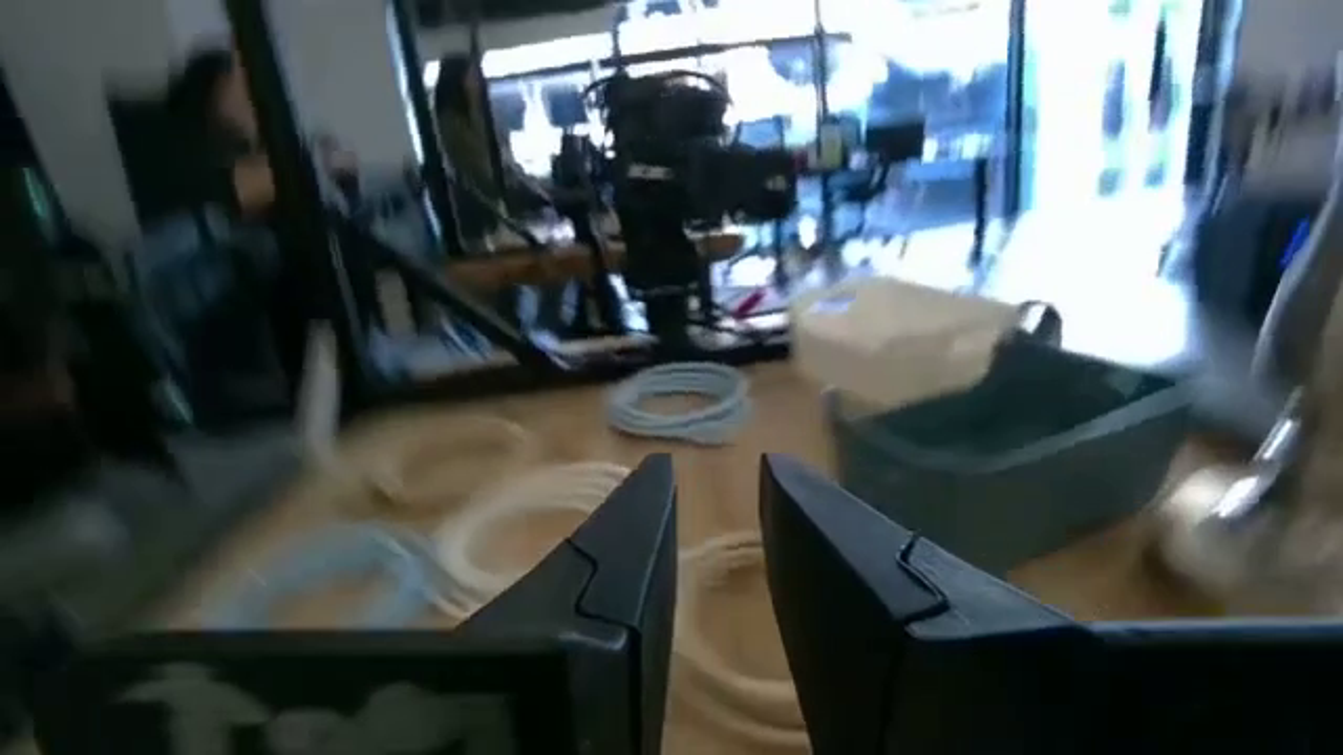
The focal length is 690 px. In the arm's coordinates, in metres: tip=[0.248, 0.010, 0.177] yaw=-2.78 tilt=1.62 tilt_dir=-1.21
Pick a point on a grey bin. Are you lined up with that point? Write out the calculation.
Grey bin: at (1004, 464)
Going straight down, the gripper lands: below the picture
Gap right in the picture: about 0.140 m
Gap up in the picture: about 0.223 m
Picture right, in the arm's axes = (cos(yaw), sin(yaw)) = (cos(-2.78), sin(-2.78)) = (-0.935, -0.354)
Picture up, in the arm's axes = (-sin(yaw), cos(yaw)) = (0.354, -0.935)
Move = gap right * picture right + gap up * picture up = 0.140 * (-0.935, -0.354) + 0.223 * (0.354, -0.935) = (-0.052, -0.258) m
Target = tip + move = (0.248, 0.010) + (-0.052, -0.258) = (0.196, -0.248) m
Length of the move = sqrt((-0.052)^2 + (-0.258)^2) = 0.263 m
Lined up (within 0.02 m)? 0.263 >= 0.02, so no
